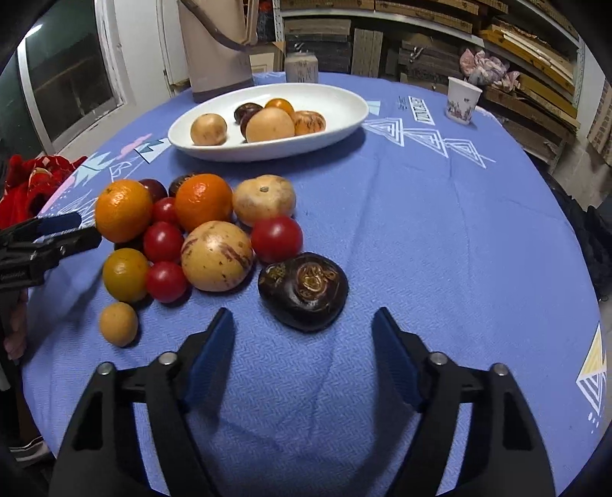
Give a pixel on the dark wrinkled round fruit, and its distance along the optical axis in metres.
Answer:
(303, 291), 0.115 metres

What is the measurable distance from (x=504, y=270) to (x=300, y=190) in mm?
184

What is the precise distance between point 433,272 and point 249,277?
121 mm

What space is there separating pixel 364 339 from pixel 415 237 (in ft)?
0.285

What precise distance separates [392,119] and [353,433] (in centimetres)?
38.0

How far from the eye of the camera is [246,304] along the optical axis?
13.4 cm

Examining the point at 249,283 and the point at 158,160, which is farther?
the point at 158,160

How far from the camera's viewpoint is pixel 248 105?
10.53 inches

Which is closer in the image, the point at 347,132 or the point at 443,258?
the point at 443,258

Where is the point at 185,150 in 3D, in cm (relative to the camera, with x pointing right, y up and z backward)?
(-11.7, 10.1, -19.8)

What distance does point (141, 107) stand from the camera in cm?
97.7

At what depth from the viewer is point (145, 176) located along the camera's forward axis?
23.7cm

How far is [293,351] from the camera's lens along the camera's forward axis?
0.378 feet

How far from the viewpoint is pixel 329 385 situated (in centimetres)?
10.3

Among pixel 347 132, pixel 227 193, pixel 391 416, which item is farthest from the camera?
pixel 347 132

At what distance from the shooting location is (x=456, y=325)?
0.115m

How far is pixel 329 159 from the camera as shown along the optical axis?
0.225m

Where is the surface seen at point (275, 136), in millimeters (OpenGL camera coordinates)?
(-24, 104, -193)
